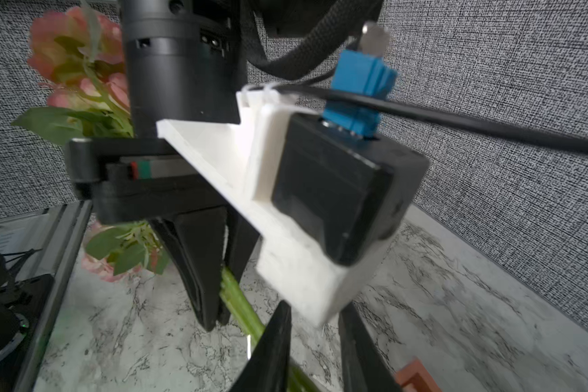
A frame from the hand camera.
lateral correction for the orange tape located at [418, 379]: right
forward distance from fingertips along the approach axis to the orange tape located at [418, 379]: 7.6 centimeters
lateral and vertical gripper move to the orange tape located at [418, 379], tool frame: 11.4 centimeters right / 21.0 centimeters down
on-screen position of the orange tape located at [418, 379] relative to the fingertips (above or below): below
